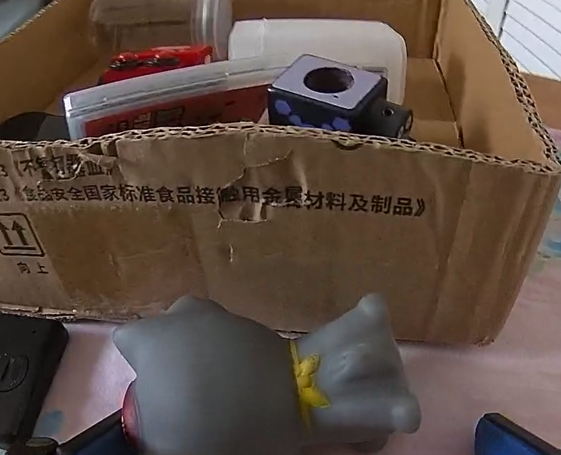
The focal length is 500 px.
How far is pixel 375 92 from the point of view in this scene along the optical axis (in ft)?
0.556

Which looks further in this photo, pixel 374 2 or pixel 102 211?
pixel 374 2

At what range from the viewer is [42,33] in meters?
0.271

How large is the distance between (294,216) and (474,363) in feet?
0.274

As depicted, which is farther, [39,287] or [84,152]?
[39,287]

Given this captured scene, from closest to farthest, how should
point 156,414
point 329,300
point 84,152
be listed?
point 156,414
point 84,152
point 329,300

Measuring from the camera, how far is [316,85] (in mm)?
179

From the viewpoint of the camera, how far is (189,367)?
104mm

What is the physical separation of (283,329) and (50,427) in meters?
0.086

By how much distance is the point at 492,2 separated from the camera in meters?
0.639

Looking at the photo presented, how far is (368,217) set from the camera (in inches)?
5.05

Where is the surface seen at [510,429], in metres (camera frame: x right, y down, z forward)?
(0.054, 0.046, 0.102)

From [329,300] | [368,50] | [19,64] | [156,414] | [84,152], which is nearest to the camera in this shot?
[156,414]

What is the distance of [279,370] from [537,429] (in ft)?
0.309

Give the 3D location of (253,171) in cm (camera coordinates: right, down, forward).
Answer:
(-0.7, -1.4, 12.5)

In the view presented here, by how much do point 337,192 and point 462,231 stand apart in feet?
0.113

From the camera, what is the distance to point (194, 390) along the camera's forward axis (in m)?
0.101

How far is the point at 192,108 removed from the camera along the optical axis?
0.181m

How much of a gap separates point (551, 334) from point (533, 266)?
3.6cm

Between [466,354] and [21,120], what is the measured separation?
0.240 m

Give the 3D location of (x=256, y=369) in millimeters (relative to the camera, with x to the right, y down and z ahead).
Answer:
(-5, 31, 106)

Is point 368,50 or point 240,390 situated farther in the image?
point 368,50

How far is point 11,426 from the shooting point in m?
0.138
